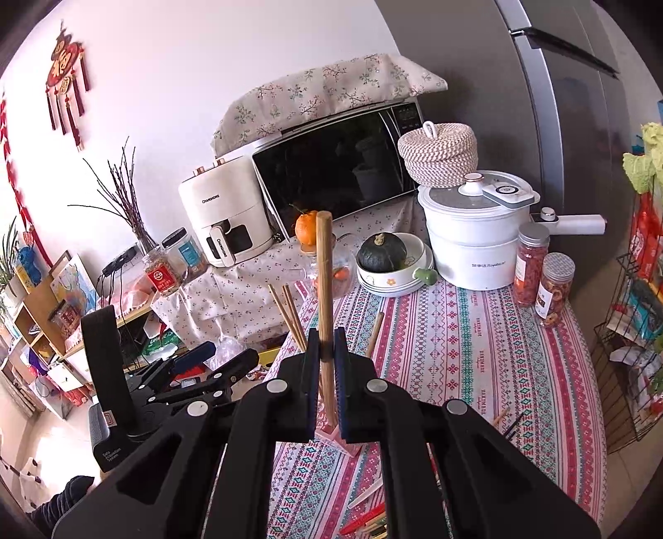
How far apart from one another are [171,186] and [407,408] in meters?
1.03

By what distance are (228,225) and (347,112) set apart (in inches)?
17.09

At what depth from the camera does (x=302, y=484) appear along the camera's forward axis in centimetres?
26.8

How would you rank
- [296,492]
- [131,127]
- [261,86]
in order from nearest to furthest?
[296,492]
[261,86]
[131,127]

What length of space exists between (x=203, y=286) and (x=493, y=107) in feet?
3.20

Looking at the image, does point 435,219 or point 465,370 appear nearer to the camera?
point 465,370

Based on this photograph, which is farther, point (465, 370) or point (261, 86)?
point (261, 86)

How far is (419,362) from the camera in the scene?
0.38 meters

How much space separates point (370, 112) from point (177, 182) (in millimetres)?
729

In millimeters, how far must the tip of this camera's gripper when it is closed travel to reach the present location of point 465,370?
315

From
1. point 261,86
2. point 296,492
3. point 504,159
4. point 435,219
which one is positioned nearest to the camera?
point 296,492

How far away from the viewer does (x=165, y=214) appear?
33.34 inches

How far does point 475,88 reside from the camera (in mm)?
462

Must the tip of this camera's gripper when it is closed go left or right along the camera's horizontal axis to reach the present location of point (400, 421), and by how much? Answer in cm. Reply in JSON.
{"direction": "right", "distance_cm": 1.9}

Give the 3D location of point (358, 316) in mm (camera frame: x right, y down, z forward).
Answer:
(65, 88, 519)

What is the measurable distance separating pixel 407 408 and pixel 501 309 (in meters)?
0.44

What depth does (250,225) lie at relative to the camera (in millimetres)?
695

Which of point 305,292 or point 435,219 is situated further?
point 305,292

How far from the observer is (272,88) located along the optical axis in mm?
458

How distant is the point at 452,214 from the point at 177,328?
87.8cm

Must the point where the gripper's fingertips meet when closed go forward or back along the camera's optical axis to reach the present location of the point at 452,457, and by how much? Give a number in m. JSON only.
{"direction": "back", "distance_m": 0.079}

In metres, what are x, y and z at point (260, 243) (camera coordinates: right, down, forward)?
(-0.196, -0.090, 0.726)

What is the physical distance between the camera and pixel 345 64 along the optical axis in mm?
448

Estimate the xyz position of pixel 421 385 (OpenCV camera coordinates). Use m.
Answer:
(0.144, 0.170, 0.345)

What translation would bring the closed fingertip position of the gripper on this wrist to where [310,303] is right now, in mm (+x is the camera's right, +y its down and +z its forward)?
(-40, 34, 480)

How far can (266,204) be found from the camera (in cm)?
72.9

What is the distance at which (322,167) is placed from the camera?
0.59m
